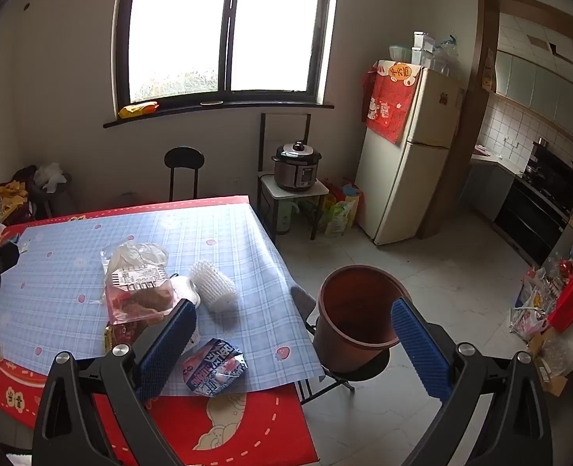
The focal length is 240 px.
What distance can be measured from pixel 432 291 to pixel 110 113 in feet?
8.001

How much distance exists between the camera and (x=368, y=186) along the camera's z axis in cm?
177.1

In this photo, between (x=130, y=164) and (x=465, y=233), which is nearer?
(x=130, y=164)

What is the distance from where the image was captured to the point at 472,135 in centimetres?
136.0

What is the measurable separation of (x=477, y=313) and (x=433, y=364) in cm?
191.8

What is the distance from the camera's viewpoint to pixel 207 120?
1350mm

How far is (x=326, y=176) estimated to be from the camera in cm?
197.5

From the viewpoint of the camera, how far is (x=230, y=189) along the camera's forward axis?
174.1 centimetres

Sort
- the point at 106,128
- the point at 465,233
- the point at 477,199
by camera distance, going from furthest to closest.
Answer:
1. the point at 477,199
2. the point at 465,233
3. the point at 106,128

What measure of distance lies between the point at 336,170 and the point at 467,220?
1.816 metres

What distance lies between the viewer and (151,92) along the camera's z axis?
1.182m

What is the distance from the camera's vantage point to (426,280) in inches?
61.26

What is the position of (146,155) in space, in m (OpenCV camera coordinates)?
(-0.907, -0.493, 1.310)

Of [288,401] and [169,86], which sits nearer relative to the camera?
[288,401]

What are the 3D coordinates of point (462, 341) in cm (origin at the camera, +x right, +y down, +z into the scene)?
(113.5, 71.0, 114.3)

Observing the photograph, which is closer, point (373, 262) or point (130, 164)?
point (130, 164)

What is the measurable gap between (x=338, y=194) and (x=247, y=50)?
1271 mm

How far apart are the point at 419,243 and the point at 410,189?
0.619 metres

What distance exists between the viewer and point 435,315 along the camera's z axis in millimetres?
1312

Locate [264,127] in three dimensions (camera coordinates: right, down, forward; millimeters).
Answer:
(-153, -711, 1513)

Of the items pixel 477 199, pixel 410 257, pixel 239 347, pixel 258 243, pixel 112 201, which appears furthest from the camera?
pixel 477 199

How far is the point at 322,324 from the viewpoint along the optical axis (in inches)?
21.74

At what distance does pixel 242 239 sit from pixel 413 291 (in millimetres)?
1340
